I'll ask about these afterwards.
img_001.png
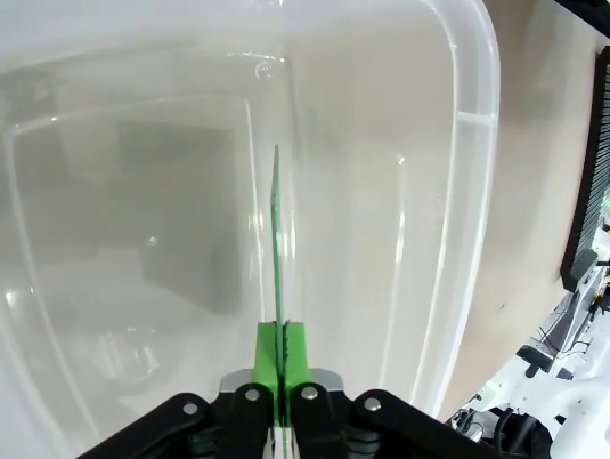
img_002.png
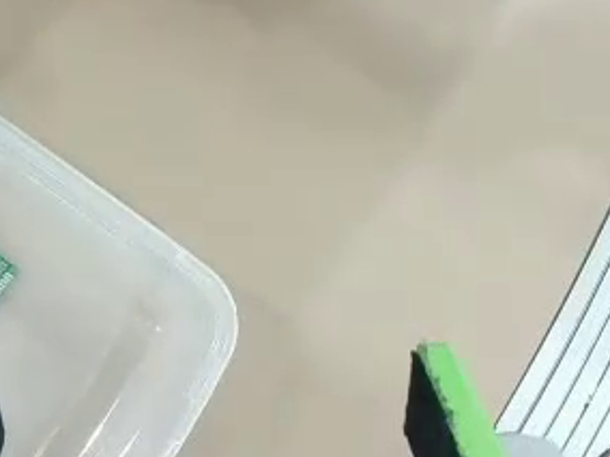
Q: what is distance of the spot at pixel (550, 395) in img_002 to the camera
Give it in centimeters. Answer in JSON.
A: {"result_cm": 73.8}
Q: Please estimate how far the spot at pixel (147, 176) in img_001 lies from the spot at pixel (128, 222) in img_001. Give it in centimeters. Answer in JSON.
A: {"result_cm": 2.2}
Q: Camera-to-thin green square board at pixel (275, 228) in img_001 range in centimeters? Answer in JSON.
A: {"result_cm": 21.4}
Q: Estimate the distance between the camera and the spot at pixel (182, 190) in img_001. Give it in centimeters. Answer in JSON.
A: {"result_cm": 18.2}
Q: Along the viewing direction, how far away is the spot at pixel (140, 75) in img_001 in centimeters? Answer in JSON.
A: {"result_cm": 15.2}
